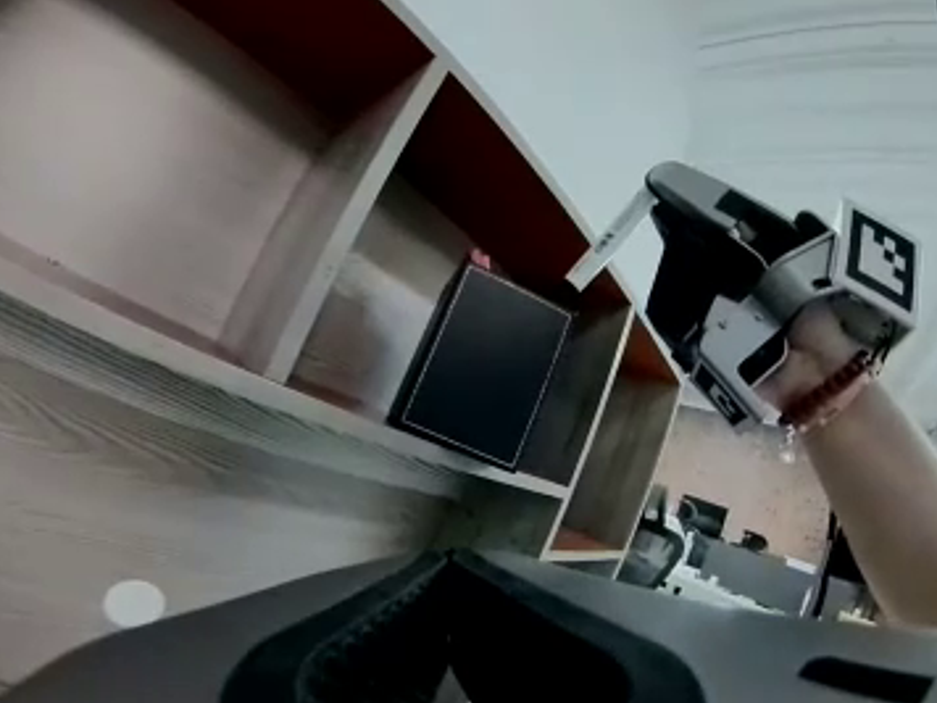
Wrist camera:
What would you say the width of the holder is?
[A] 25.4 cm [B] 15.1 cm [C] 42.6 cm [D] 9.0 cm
[D]

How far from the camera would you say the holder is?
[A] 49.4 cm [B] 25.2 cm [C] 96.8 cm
[B]

